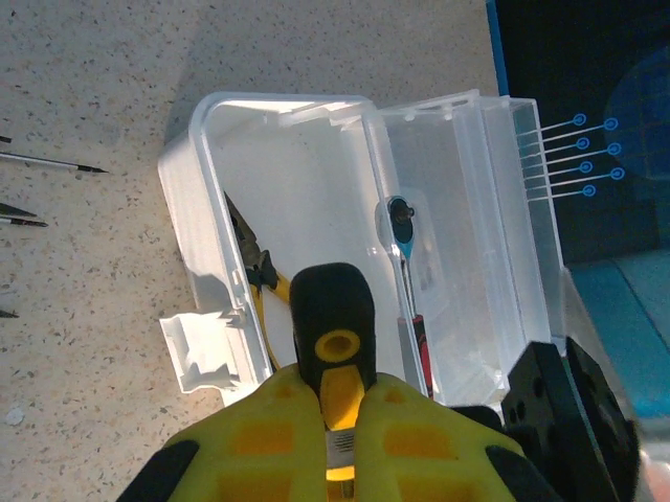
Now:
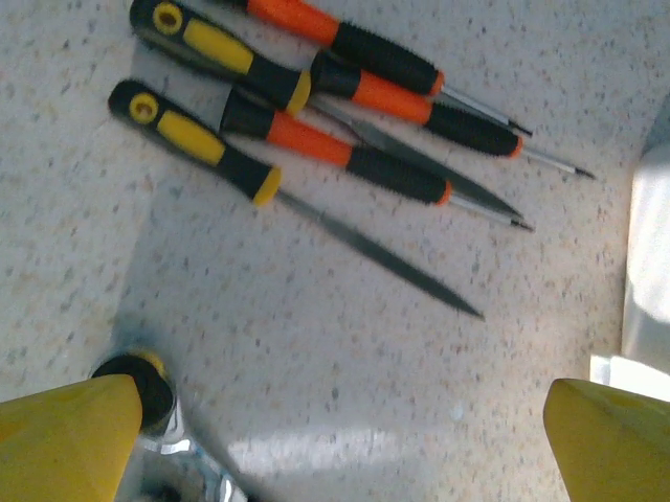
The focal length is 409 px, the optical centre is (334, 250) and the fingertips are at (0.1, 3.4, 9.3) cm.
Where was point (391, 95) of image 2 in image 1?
out of view
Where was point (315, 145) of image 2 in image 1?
out of view
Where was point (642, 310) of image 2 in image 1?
[191, 271]
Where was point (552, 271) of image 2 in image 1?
[92, 258]
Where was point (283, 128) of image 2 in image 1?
out of view
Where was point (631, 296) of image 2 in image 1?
[185, 264]
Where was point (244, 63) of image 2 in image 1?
out of view
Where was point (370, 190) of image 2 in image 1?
out of view
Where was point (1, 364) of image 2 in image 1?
out of view
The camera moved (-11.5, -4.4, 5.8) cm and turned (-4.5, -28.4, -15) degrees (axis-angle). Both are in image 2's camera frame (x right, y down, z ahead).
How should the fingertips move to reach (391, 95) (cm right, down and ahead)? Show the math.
Same point in image 1: out of view, so can't triangulate
Estimated depth: about 15.5 cm
Right of the camera = (x - centre x) * depth / focal length = (391 - 334) * 15.5 / 409 = 2.2 cm
Down from the camera = (y - centre y) * depth / focal length = (95 - 250) * 15.5 / 409 = -5.9 cm
Offset = (right, down, depth) - fingertips = (2.2, -5.9, 15.5) - (0.1, 3.4, 9.3) = (2.1, -9.3, 6.2) cm
If I closed now, would that point be between the fingertips? no
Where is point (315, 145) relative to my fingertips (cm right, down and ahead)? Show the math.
Same point in image 1: out of view, so can't triangulate
Estimated depth: about 15.1 cm
Right of the camera = (x - centre x) * depth / focal length = (315 - 334) * 15.1 / 409 = -0.7 cm
Down from the camera = (y - centre y) * depth / focal length = (145 - 250) * 15.1 / 409 = -3.9 cm
Offset = (right, down, depth) - fingertips = (-0.7, -3.9, 15.1) - (0.1, 3.4, 9.3) = (-0.8, -7.3, 5.8) cm
If I closed now, would that point be between the fingertips? no
